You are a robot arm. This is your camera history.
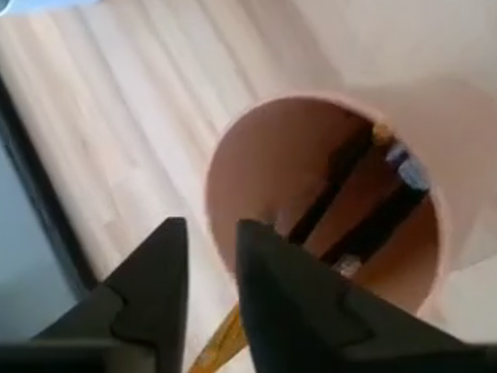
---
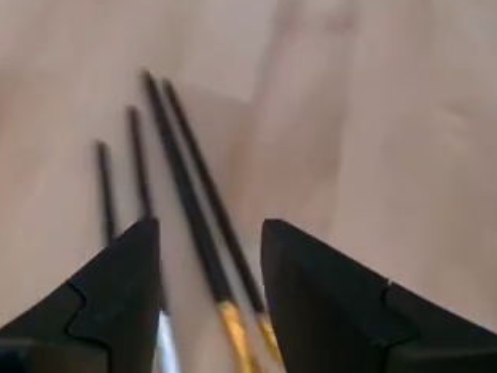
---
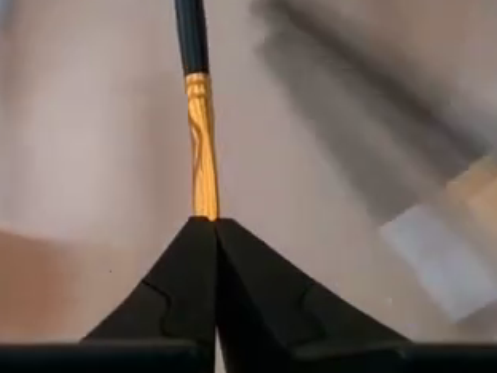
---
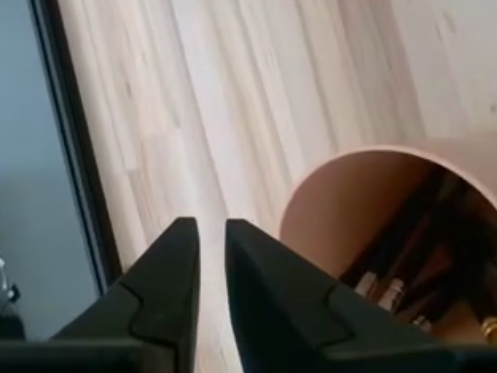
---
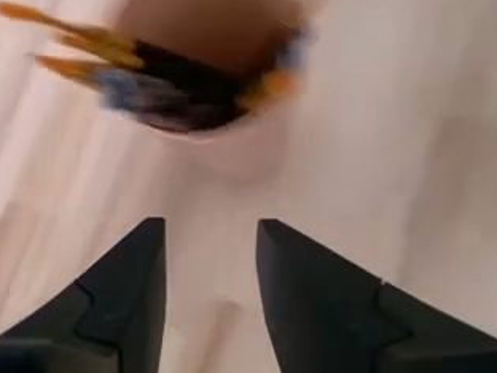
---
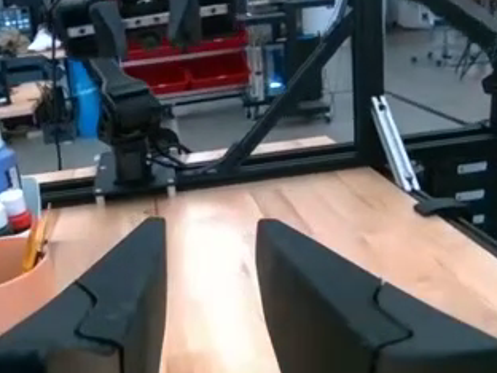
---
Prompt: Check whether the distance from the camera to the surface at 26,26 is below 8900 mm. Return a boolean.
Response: True

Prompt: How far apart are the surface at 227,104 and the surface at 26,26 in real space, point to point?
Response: 1946 mm.

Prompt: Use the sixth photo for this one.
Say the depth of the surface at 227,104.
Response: 4906 mm.

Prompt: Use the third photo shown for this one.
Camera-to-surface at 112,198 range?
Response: 276 mm.

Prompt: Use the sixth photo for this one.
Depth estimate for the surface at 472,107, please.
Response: 3944 mm.

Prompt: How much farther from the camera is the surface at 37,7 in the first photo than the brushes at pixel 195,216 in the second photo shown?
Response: 71 mm.

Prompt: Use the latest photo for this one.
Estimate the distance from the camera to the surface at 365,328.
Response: 66 mm.

